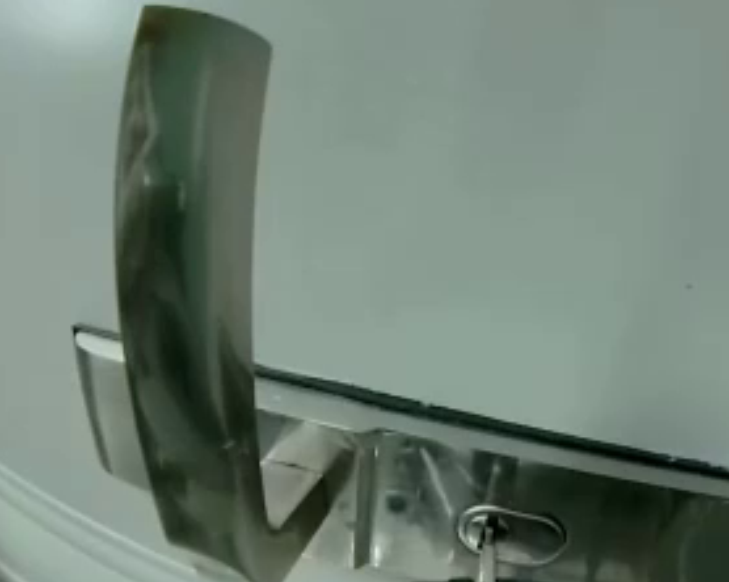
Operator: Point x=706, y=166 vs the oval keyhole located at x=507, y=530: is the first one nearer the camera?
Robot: yes
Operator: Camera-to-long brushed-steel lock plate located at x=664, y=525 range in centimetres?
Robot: Depth: 9.8 cm.
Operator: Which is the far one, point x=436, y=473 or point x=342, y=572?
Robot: It would be point x=342, y=572.
